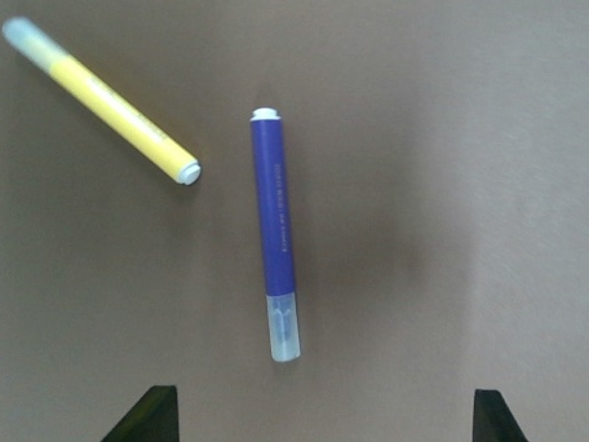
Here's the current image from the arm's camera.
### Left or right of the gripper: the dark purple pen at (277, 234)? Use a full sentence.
To reach the dark purple pen at (277, 234), the hand has to go left.

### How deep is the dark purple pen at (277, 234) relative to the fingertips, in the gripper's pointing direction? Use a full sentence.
The approach depth from the fingertips to the dark purple pen at (277, 234) is about 9.9 centimeters.

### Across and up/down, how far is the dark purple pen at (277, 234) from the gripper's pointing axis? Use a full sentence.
Move the gripper 3.2 centimeters to the left and 4.2 centimeters up.

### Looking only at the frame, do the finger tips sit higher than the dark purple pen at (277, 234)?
No.

